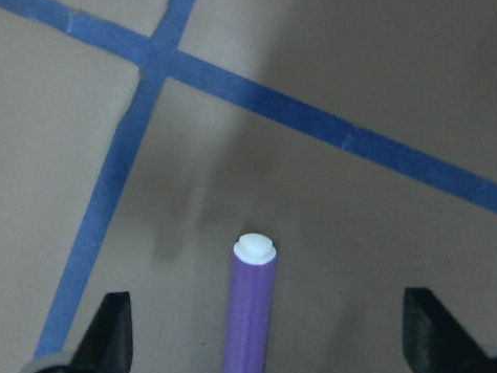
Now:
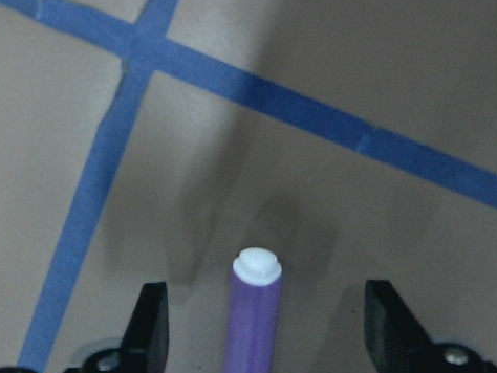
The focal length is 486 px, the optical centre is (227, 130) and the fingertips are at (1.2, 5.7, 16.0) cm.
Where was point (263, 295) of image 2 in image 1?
[260, 274]
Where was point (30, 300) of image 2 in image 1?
[53, 280]
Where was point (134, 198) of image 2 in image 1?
[147, 189]
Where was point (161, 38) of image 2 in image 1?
[174, 49]
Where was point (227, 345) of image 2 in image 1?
[227, 321]
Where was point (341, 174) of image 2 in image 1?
[328, 168]
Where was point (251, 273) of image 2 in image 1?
[249, 255]
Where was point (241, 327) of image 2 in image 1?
[241, 303]
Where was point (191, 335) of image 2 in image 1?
[195, 313]
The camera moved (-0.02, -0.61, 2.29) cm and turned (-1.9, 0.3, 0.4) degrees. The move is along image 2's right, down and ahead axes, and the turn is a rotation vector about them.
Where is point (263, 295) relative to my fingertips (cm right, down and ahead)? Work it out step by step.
Same point in image 1: (260, 274)
Lens distortion: small
Without the rotation = (260, 274) rotated by (1.9, -0.3, -0.4) degrees = (258, 256)
Shift in y = 256 − 295 = -39 px
Pixels from centre = 256 − 130 = 126 px
Depth = (focal length × move down − pixels from centre × move ahead) ÷ shift = (486 × (-0.61) − 126 × 2.29) ÷ (-39) = (-296.46 − 288.54) ÷ (-39) = -585 ÷ (-39) = 15.0 cm
Right of the camera = (x − centre x) × depth ÷ focal length = (263 − 227) × 15.0 ÷ 486 = 1.1 cm
Down from the camera = (y − centre y) × depth ÷ focal length = (295 − 130) × 15.0 ÷ 486 = 5.1 cm
Offset = (right, down, depth) − fingertips = (1.1, 5.1, 15.0) − (1.2, 5.7, 16.0) = (-0.1, -0.6, -1.0) cm
Between the fingers? yes
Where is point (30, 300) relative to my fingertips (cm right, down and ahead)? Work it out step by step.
Same point in image 1: (53, 280)
Lens distortion: small
Without the rotation = (53, 280) rotated by (1.9, -0.3, -0.4) degrees = (53, 264)
Shift in y = 264 − 300 = -36 px
Pixels from centre = 264 − 130 = 134 px
Depth = (focal length × move down − pixels from centre × move ahead) ÷ shift = (486 × (-0.61) − 134 × 2.29) ÷ (-36) = (-296.46 − 306.86) ÷ (-36) = -603.32 ÷ (-36) = 16.8 cm
Right of the camera = (x − centre x) × depth ÷ focal length = (30 − 227) × 16.8 ÷ 486 = -6.8 cm
Down from the camera = (y − centre y) × depth ÷ focal length = (300 − 130) × 16.8 ÷ 486 = 5.9 cm
Offset = (right, down, depth) − fingertips = (-6.8, 5.9, 16.8) − (1.2, 5.7, 16.0) = (-8.0, 0.2, 0.8) cm
Between the fingers? no
